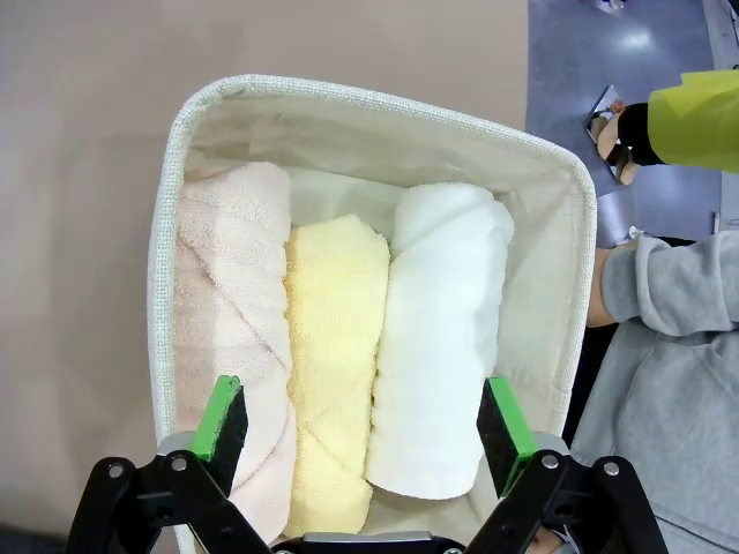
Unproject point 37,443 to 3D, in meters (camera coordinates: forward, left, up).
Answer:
(0.235, 0.261, -0.124)

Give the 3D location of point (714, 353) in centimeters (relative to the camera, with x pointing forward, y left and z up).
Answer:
(30.8, -33.8, -6.8)

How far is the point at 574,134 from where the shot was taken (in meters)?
1.353

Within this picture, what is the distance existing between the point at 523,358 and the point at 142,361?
10.34 inches

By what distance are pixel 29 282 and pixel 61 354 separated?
5.7 centimetres

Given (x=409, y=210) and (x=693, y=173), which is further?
(x=693, y=173)

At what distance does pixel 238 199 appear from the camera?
182 mm

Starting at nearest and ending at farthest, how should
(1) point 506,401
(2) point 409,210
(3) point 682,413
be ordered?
(1) point 506,401
(2) point 409,210
(3) point 682,413

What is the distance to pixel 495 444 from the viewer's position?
0.113m

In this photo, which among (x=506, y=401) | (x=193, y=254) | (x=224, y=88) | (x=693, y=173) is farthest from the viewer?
(x=693, y=173)

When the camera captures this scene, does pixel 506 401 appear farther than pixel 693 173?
No

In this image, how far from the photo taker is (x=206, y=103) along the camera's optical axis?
0.138 m

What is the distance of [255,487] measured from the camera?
0.199 metres

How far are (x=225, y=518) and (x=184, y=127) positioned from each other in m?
0.128

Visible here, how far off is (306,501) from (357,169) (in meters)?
0.225

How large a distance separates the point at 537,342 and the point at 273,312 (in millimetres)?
163

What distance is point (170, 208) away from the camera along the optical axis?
0.137m

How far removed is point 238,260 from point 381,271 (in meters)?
0.086

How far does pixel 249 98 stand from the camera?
0.149m

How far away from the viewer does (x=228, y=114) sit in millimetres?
166

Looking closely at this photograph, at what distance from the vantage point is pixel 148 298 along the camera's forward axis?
14.1 centimetres

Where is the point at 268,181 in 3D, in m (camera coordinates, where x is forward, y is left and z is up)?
(0.196, 0.050, 0.050)
